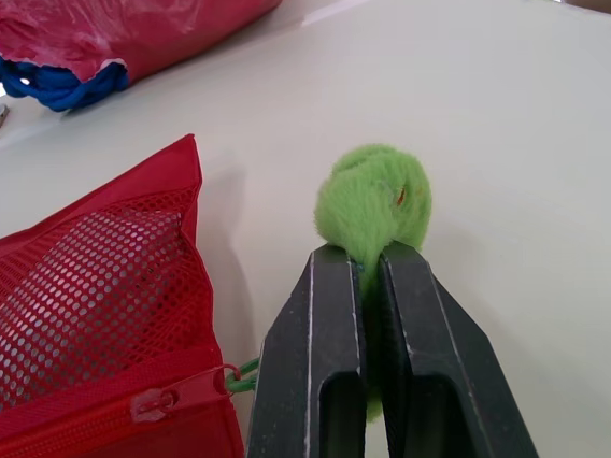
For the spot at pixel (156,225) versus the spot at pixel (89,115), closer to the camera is the spot at pixel (156,225).
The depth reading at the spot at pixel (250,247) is 18.6 centimeters.
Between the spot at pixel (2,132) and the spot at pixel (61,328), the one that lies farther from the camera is the spot at pixel (2,132).
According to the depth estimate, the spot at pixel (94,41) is 37.3 centimeters from the camera.
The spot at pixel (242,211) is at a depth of 20.8 centimeters.
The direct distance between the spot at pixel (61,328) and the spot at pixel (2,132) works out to 38.7 centimeters.
